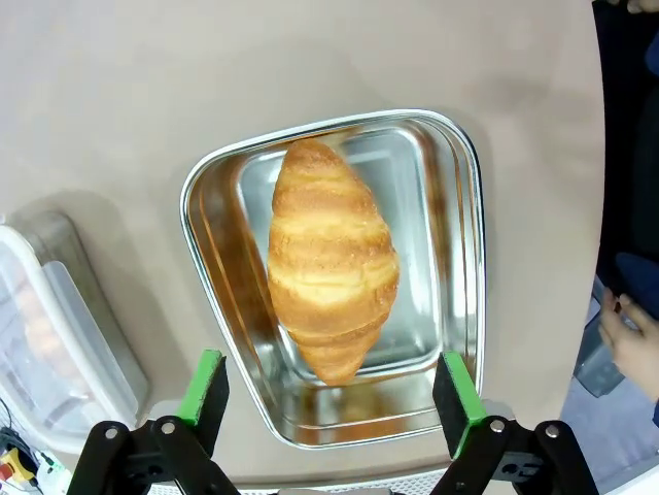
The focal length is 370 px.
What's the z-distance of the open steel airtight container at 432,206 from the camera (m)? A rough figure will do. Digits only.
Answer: 0.20
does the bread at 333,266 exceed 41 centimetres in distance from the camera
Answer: no
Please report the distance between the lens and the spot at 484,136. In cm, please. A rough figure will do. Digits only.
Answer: 19
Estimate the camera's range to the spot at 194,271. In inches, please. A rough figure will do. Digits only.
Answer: 9
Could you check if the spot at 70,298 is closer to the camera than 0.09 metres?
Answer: no
